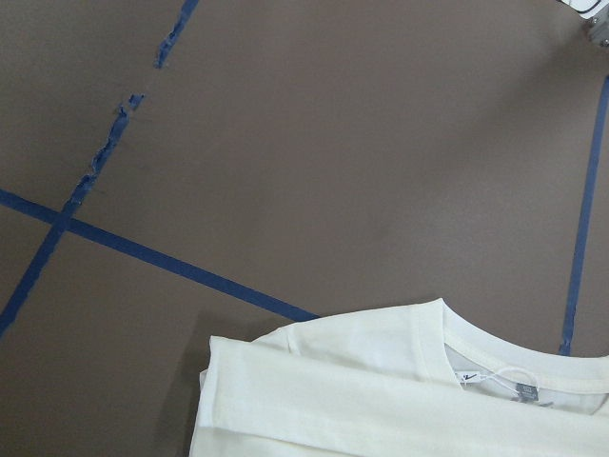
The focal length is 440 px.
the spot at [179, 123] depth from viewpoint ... 35.2 cm.
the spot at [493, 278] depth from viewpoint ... 36.6 cm.
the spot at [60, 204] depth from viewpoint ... 31.8 cm.
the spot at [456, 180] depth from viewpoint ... 38.5 cm.
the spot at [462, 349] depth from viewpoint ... 33.8 cm.
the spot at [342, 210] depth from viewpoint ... 35.6 cm.
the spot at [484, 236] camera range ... 37.6 cm.
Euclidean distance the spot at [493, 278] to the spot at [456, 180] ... 8.9 cm.
